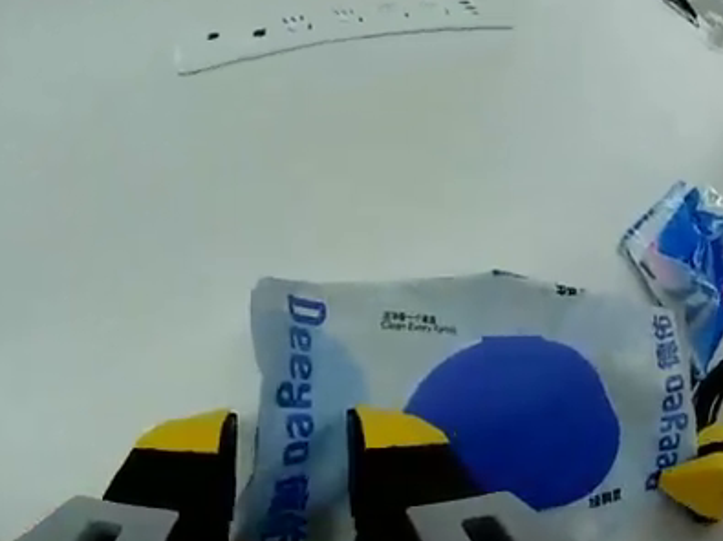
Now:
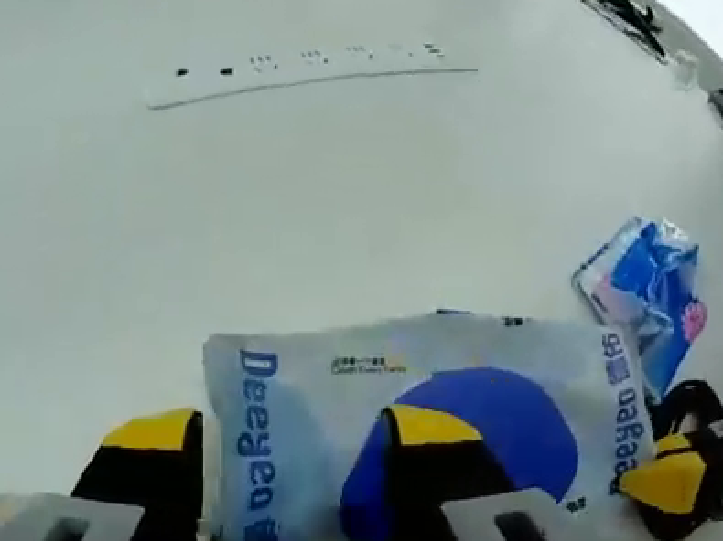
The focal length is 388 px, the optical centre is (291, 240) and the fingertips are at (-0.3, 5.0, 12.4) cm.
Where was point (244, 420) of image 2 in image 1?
[287, 369]
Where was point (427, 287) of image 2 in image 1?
[476, 249]
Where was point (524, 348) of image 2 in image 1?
[576, 319]
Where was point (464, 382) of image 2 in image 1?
[510, 351]
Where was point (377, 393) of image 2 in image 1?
[424, 353]
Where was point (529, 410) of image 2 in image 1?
[574, 387]
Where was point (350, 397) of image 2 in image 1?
[397, 354]
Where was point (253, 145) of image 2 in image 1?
[291, 104]
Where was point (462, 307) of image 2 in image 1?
[516, 270]
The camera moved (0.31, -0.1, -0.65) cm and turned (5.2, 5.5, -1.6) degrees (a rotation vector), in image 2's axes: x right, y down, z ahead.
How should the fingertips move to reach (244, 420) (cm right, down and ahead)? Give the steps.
In image 1: (287, 369)
Lens distortion: too large to triangulate
Depth by eye ≈ 11.9 cm
Right of the camera ≈ -1.6 cm
Down from the camera ≈ 6.0 cm
From the fingertips = (right, down, depth) - fingertips = (-1.6, 6.0, 11.9) - (-0.3, 5.0, 12.4) = (-1.3, 1.0, -0.5) cm
Between the fingers? yes
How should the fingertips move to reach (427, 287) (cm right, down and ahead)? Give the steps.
In image 1: (476, 249)
Lens distortion: too large to triangulate
Depth by eye ≈ 17.8 cm
Right of the camera ≈ 6.5 cm
Down from the camera ≈ 2.3 cm
From the fingertips = (right, down, depth) - fingertips = (6.5, 2.3, 17.8) - (-0.3, 5.0, 12.4) = (6.8, -2.7, 5.4) cm
Between the fingers? no
